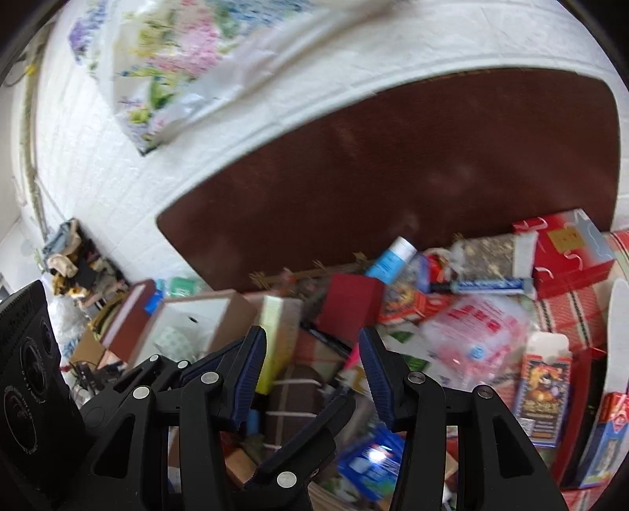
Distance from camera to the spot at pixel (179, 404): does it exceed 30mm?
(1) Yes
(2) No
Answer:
1
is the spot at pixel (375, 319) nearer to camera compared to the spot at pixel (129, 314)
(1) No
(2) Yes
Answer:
2
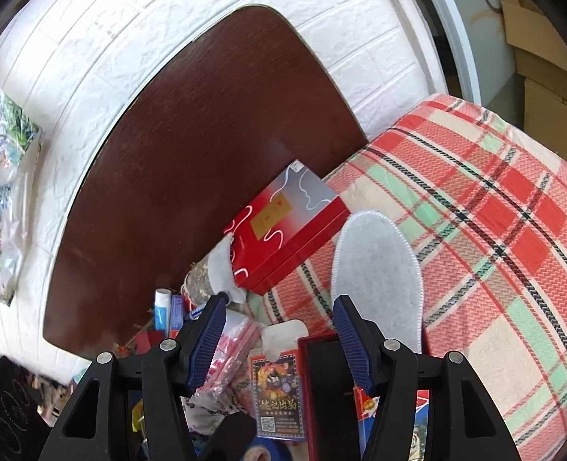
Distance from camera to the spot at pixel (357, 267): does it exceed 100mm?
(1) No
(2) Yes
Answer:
2
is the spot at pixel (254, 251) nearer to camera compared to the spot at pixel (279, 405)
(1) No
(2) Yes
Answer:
1
